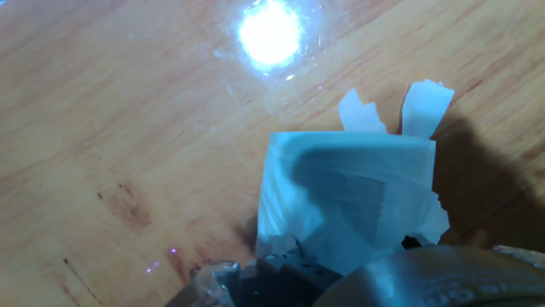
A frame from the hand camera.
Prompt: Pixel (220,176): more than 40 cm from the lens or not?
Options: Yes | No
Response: No

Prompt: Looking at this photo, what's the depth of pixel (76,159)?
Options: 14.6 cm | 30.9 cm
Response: 30.9 cm

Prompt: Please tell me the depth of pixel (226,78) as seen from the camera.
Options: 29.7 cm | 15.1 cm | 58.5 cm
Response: 29.7 cm

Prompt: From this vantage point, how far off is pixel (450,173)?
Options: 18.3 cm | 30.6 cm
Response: 30.6 cm

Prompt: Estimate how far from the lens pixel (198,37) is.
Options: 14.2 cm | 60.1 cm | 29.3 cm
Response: 29.3 cm

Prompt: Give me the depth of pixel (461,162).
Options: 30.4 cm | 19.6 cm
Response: 30.4 cm

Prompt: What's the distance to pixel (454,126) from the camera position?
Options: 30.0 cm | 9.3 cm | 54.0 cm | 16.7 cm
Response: 30.0 cm

